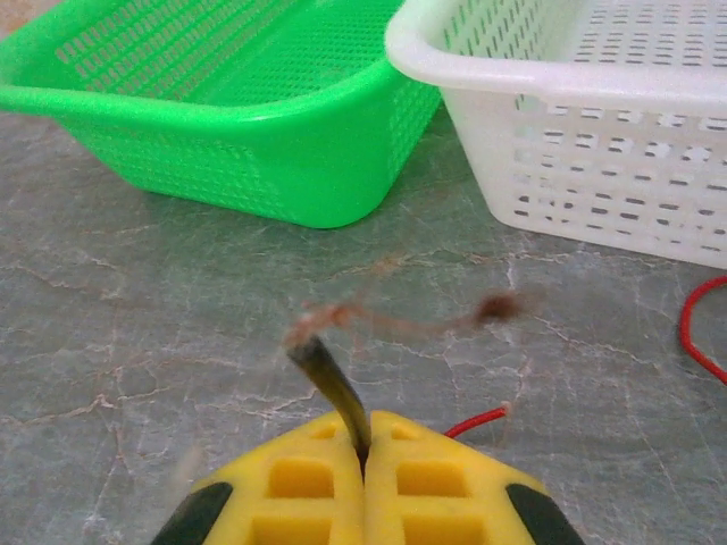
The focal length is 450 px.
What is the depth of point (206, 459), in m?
0.18
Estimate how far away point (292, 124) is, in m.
0.15
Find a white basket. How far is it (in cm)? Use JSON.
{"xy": [536, 110], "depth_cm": 14.0}
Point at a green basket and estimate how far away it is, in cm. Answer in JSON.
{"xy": [268, 108], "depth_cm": 15.5}
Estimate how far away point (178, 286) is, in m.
0.25
